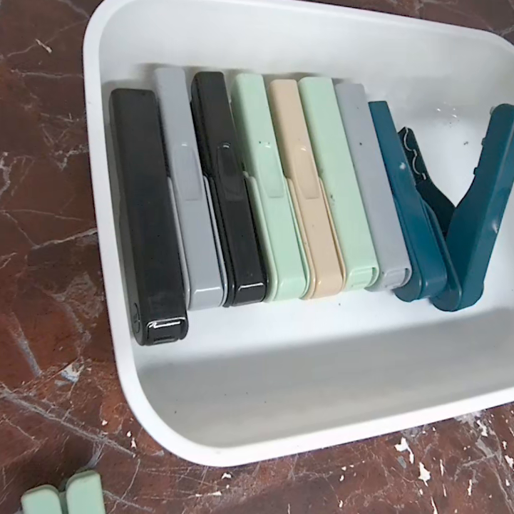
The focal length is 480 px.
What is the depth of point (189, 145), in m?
0.294
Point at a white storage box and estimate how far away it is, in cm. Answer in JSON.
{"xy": [283, 377], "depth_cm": 31.4}
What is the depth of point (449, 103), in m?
0.417
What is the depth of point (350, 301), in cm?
34.7
